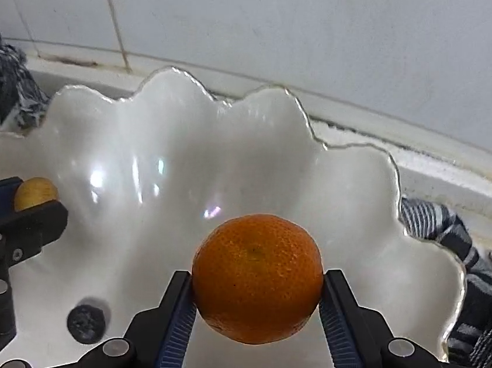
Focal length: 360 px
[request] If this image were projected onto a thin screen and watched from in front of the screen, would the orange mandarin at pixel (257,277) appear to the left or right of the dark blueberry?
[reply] Right.
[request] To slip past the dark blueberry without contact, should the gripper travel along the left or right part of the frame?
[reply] Right.
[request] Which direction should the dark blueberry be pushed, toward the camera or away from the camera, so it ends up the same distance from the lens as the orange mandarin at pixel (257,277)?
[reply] Toward the camera.
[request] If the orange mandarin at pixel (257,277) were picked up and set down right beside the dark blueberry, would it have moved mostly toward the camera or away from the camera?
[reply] Away from the camera.
